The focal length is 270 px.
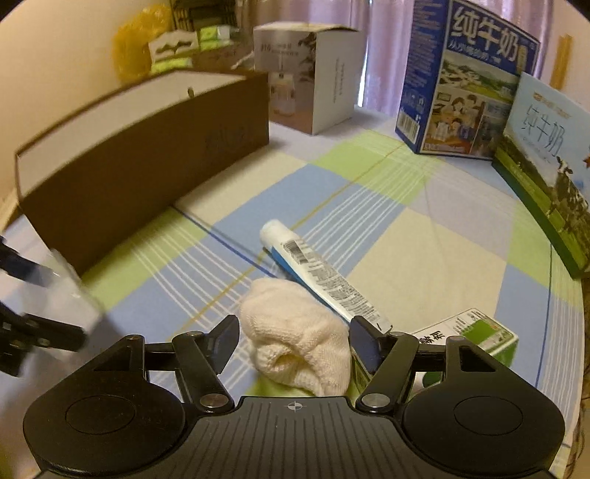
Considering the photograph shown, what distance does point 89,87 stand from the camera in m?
1.029

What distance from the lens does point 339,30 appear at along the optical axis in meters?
0.311

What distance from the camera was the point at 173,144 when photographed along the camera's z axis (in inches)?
10.40

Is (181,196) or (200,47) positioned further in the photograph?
(200,47)

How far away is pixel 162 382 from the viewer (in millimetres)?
164

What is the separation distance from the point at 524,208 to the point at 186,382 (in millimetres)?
481

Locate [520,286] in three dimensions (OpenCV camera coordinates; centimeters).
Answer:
(25.1, 3.5, 23.0)

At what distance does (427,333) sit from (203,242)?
218mm

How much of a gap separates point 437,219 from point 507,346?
0.190 meters

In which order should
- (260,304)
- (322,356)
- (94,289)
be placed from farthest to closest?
(94,289) → (260,304) → (322,356)

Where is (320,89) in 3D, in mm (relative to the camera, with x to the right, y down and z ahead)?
(40, -252, 365)

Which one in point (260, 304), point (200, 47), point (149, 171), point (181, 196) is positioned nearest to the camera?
point (260, 304)

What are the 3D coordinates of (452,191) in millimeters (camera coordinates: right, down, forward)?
(219, -88, 333)

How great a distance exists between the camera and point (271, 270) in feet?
0.808

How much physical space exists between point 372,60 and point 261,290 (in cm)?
139.8

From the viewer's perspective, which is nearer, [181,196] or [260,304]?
[260,304]

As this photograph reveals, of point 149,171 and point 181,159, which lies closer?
point 149,171

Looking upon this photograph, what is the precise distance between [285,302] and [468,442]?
0.478ft

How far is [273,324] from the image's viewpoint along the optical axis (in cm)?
15.6

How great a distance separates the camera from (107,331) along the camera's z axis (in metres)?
0.197

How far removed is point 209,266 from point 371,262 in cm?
15.1

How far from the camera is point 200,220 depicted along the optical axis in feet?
0.948

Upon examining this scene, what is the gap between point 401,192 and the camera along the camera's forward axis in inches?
12.80
